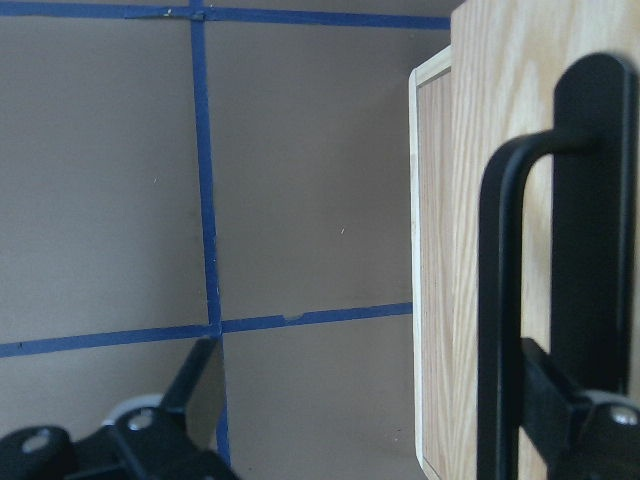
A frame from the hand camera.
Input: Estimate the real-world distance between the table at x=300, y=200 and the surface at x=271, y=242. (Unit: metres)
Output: 0.041
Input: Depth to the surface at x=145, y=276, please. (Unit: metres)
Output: 0.354
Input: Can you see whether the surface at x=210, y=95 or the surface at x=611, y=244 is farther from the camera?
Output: surface at x=210, y=95
